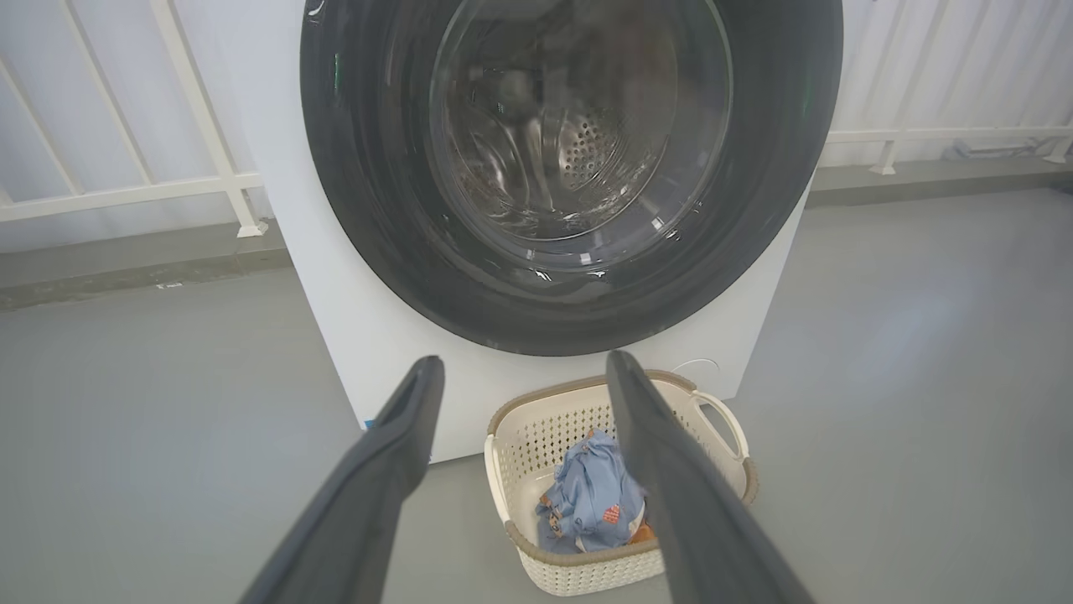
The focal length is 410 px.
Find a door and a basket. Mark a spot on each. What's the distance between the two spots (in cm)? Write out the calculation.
Door: pixel (368, 218), depth: about 35.2 cm
Basket: pixel (588, 574), depth: about 40.5 cm
Difference across the image: about 39.3 cm
Depth difference = 40.5 - 35.2 = 5.3 cm
Total distance = sqrt(difference across the image^2 + depth difference^2) = sqrt(39.3^2 + 5.3^2) = 39.7 cm
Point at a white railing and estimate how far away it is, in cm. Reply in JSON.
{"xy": [126, 193], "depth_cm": 100.9}
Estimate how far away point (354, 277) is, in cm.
41.1
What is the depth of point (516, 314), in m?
0.447
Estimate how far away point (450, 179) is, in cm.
39.7
